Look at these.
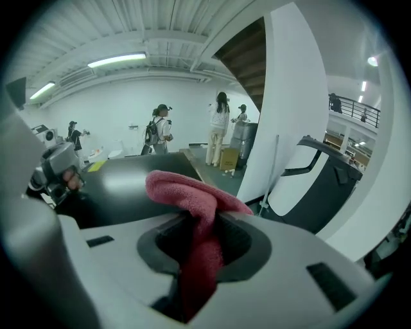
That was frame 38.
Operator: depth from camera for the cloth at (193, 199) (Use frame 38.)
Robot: ~0.09 meters.
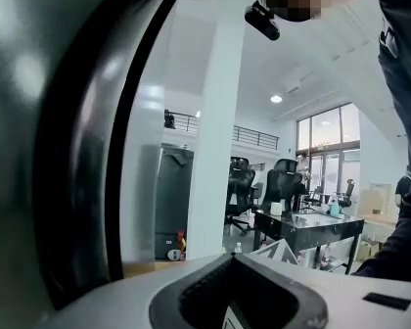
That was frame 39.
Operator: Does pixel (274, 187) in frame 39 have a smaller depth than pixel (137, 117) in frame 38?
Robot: Yes.
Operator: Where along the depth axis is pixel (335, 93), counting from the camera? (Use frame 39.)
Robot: ~4.08 meters.
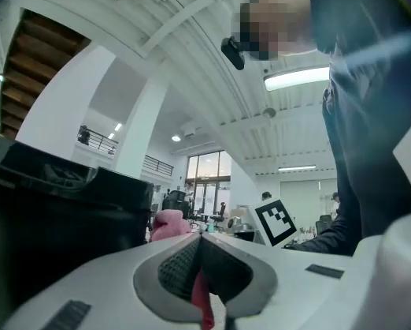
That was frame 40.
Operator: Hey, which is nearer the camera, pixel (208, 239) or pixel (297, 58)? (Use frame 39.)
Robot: Pixel (208, 239).
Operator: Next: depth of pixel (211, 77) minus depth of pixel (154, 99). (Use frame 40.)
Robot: ~0.44 meters.
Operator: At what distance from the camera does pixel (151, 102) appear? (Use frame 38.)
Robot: ~2.48 meters.
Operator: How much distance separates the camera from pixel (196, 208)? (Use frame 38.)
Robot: ~0.09 meters.
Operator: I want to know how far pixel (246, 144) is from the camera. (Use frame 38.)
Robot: ~2.14 meters.
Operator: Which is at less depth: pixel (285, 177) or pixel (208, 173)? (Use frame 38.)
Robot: Pixel (285, 177).
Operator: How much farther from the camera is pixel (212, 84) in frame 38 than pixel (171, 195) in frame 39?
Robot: 1.59 meters.
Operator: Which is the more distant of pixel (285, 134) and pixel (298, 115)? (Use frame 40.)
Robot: Pixel (285, 134).
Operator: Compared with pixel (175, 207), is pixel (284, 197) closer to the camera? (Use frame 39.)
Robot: No.
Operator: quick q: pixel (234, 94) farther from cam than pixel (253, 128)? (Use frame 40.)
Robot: No.
